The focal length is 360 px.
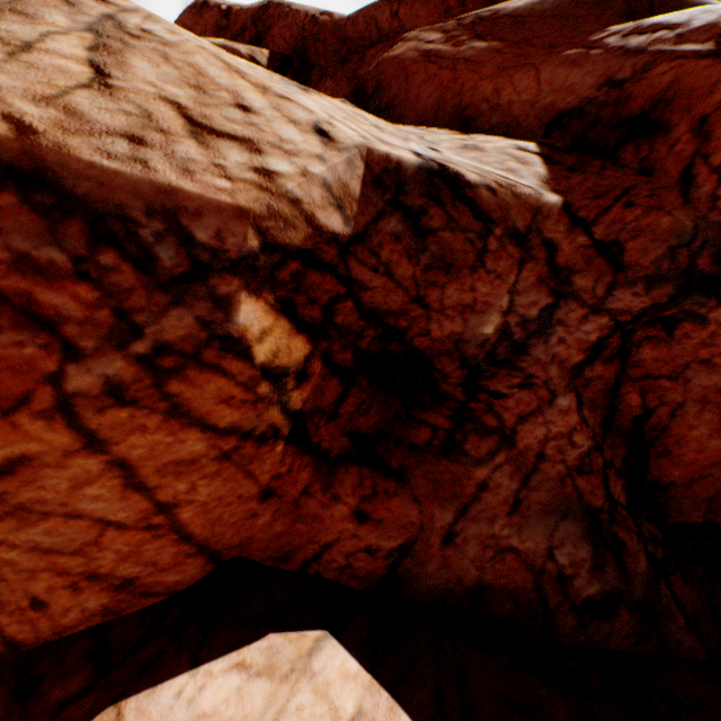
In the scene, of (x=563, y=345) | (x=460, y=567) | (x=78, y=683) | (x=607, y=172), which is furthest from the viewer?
(x=607, y=172)

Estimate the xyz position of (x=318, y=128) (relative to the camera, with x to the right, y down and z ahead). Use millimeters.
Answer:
(-502, -2749, 4281)

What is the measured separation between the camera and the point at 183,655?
347 centimetres

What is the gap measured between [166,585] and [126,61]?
5.53 meters

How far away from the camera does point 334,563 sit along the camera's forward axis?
4355mm

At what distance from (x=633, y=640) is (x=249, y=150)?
714 centimetres

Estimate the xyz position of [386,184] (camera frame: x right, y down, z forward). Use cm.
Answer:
(33, -220, 449)

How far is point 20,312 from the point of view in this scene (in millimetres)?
2830

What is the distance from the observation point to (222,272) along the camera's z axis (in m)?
3.22

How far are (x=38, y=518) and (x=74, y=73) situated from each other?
161 inches

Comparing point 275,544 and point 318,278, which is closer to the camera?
point 318,278

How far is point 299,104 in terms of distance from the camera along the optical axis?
174 inches

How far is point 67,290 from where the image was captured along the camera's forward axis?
9.56 ft

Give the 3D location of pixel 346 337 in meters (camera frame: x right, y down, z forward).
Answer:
(-0.16, -0.27, 4.22)

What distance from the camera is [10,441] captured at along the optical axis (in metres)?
2.80

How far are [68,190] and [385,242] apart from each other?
3.10 metres

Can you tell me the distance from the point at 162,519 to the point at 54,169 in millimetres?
3157

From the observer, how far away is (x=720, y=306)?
193 inches

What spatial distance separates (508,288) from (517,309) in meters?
0.30

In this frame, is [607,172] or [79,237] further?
[607,172]

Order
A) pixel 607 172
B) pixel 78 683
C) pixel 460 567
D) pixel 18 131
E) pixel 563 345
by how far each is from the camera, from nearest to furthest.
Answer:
1. pixel 18 131
2. pixel 78 683
3. pixel 460 567
4. pixel 563 345
5. pixel 607 172

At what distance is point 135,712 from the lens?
308 cm

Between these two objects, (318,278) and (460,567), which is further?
(460,567)
